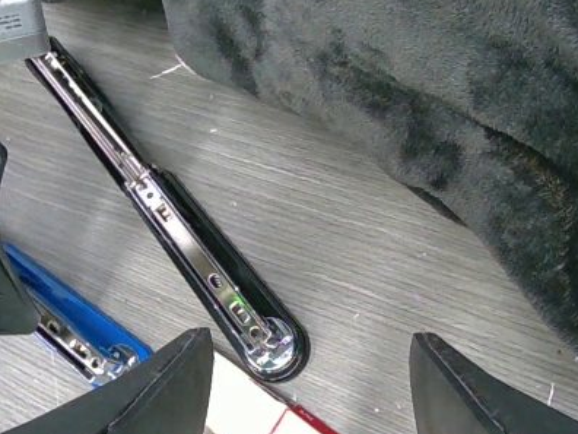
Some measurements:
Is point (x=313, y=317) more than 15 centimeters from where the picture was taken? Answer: Yes
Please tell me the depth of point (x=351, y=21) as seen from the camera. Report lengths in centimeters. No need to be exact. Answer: 21 centimeters
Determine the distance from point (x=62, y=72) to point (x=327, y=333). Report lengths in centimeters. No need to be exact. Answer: 25 centimeters
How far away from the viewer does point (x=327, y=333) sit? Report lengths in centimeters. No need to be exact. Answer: 31 centimeters
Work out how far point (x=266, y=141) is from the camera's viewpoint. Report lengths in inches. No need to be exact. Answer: 14 inches
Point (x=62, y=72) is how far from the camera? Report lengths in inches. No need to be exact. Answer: 16 inches
